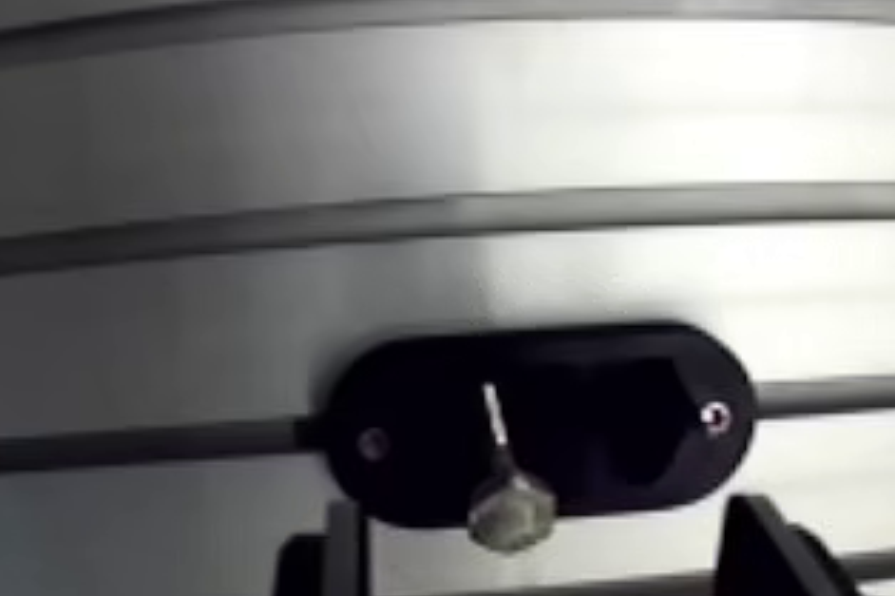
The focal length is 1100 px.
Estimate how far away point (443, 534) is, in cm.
27.3
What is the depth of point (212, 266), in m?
0.253
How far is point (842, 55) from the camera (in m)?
0.237
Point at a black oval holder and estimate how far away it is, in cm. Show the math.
Position in the image: (639, 423)
Opposite edges: (312, 440), (756, 409)
Size in pixels = √((756 - 312)² + (440 - 409)²) = 445 px
Physical size ≈ 10.7 cm
Depth = focal length · physical size / size in pixels = 1100 · 10.7 / 445 = 26.4 cm
